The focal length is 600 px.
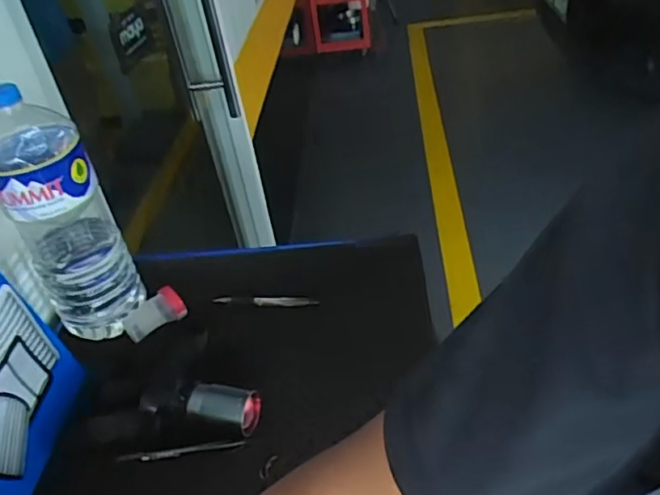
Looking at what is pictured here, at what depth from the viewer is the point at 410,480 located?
26.3cm

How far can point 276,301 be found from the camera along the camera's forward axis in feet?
2.465

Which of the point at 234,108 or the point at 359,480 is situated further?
the point at 234,108

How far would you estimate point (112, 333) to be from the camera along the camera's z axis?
743mm

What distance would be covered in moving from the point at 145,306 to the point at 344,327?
0.245 metres

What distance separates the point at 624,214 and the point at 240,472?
1.532ft

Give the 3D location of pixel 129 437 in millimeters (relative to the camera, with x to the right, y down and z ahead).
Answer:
(-196, 186, 593)

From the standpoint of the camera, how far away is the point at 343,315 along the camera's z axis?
71.9 centimetres

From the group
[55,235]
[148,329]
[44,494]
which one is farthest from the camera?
[148,329]

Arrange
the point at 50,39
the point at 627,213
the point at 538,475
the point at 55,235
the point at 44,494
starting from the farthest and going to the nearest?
the point at 50,39 > the point at 55,235 > the point at 44,494 > the point at 538,475 > the point at 627,213

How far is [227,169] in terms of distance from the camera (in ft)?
7.588

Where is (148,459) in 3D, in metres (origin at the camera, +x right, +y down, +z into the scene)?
(-0.177, 0.208, 0.591)

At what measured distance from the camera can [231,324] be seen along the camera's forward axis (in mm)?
737

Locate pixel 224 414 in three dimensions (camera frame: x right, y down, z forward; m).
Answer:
(-0.104, 0.164, 0.595)

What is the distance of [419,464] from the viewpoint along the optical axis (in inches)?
10.25

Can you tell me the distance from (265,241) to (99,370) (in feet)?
6.701

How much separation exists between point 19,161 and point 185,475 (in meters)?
0.353

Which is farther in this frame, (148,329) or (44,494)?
(148,329)

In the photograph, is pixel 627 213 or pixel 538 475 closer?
pixel 627 213

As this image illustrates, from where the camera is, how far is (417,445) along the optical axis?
10.26 inches

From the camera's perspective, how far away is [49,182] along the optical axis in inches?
23.75

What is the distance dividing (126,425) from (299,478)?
0.339 meters

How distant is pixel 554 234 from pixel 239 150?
1966 mm
